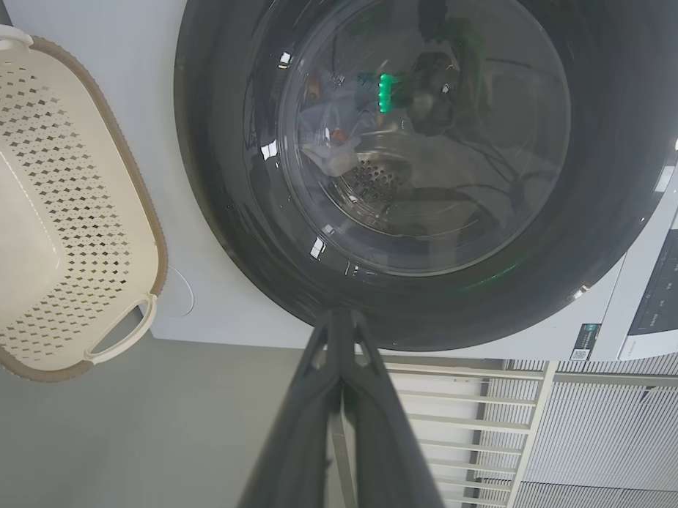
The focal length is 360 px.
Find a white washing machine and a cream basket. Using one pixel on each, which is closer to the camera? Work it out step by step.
White washing machine: pixel (470, 165), depth ≈ 36.6 cm
Cream basket: pixel (23, 244), depth ≈ 40.8 cm
Depths: 36.6 < 40.8
Closer to the camera: white washing machine
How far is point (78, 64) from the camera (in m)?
0.327
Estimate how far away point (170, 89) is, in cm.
37.0
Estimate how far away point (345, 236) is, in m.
0.434
